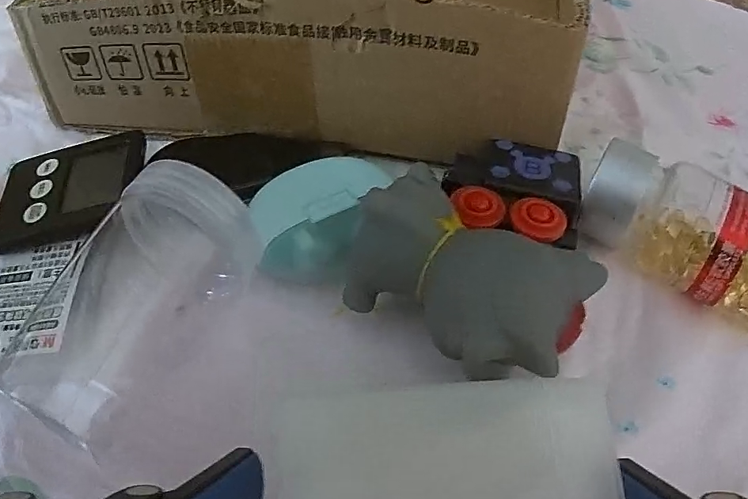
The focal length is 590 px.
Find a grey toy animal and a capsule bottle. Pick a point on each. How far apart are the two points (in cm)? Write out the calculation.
Grey toy animal: at (486, 288), depth ≈ 16.5 cm
Capsule bottle: at (723, 249), depth ≈ 18.5 cm
Offset in the image plane ≈ 8.6 cm
Depth offset = 18.5 - 16.5 = 2.0 cm
Straight-line distance = √(offset in the image plane² + depth offset²) = √(8.6² + 2.0²) = 8.8 cm
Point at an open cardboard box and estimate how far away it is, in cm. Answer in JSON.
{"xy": [328, 74], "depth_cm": 20.7}
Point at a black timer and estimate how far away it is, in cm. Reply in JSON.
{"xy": [70, 197], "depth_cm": 19.8}
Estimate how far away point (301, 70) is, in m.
0.207
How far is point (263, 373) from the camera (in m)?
0.186
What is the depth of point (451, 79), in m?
0.201
